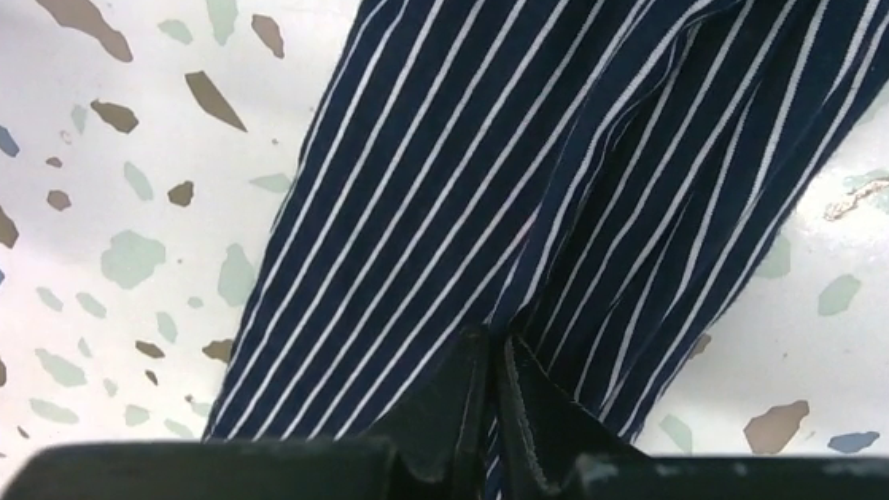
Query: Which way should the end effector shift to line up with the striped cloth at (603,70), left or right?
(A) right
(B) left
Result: A
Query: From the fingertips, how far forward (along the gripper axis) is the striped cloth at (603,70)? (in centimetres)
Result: 2.0 cm.
